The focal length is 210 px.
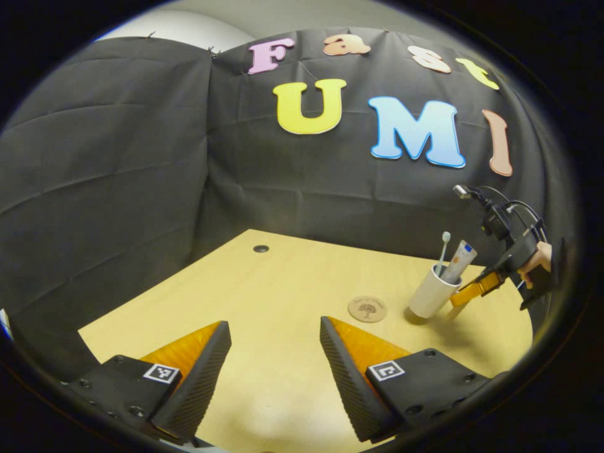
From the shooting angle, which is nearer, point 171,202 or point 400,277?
point 400,277

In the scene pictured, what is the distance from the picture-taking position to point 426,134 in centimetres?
63.1

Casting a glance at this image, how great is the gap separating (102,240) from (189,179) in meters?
0.612

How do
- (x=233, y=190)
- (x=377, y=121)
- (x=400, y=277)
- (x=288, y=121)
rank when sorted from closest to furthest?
(x=400, y=277) < (x=377, y=121) < (x=288, y=121) < (x=233, y=190)

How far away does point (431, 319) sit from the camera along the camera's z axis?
0.397 m

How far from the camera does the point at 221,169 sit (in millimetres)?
1038

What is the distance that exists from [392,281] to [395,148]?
22.65 inches

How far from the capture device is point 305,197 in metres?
0.909

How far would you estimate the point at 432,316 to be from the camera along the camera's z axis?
40.6 centimetres

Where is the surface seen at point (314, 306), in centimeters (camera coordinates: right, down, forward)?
(3.6, 22.6, 47.0)

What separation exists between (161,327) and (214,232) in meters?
0.915

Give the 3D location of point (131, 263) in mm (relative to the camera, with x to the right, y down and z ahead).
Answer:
(-822, 207, 701)

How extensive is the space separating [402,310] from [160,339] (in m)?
0.589

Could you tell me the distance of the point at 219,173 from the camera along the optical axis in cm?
105.1

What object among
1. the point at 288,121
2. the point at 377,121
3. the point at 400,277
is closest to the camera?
the point at 400,277

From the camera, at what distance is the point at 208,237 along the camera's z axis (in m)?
1.179

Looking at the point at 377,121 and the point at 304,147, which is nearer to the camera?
the point at 377,121

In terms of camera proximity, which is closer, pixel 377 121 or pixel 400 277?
pixel 400 277

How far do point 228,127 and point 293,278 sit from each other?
3.171 ft

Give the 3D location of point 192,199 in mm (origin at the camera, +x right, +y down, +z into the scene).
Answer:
(-624, -184, 1020)

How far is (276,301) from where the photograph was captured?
482 mm

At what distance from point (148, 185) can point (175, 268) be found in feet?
1.874

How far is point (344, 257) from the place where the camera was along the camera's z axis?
74.0 cm
